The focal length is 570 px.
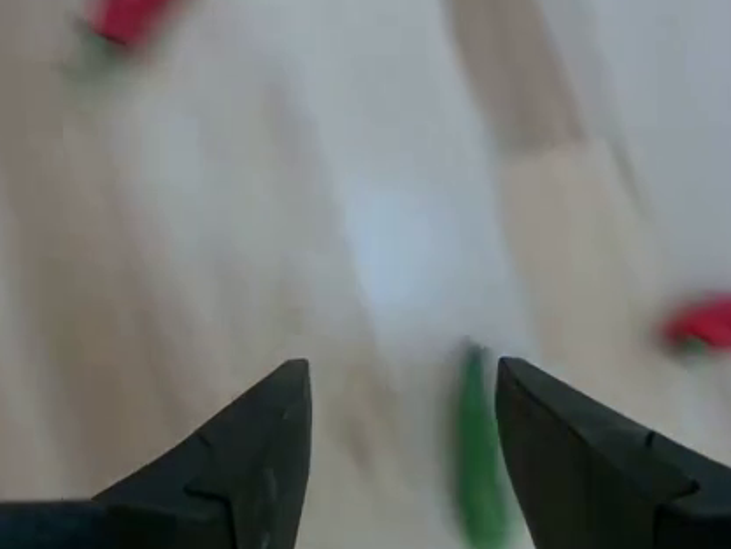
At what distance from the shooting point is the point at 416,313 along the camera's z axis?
15.6 cm

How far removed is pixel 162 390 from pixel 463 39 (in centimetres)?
12.7

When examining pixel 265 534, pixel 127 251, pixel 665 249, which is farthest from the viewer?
pixel 665 249

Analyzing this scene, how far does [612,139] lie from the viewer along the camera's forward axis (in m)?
0.167

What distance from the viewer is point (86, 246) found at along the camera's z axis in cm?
14.5

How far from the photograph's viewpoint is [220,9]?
0.504ft

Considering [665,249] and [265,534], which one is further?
[665,249]

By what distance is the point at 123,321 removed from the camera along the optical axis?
14.5 centimetres

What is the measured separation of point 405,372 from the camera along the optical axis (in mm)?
155

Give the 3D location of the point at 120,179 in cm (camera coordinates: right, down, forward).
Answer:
(-6.4, -2.5, 14.7)

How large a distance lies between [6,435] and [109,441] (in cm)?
2.5

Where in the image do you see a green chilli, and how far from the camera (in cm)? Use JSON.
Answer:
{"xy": [482, 470], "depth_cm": 15.2}

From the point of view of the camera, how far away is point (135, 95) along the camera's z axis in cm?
14.9

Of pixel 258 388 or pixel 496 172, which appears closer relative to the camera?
pixel 258 388

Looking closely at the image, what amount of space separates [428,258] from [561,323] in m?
0.042

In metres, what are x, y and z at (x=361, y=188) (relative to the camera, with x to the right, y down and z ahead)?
(-0.001, -0.023, 0.156)

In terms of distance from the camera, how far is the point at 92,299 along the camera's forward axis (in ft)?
0.474

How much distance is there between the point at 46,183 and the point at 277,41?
0.072 metres
